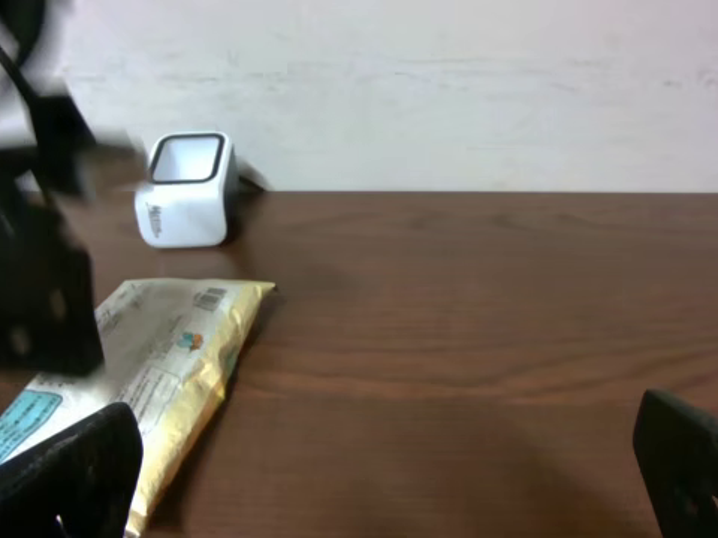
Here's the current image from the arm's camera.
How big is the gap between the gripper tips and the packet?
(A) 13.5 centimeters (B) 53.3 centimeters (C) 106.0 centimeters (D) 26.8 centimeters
D

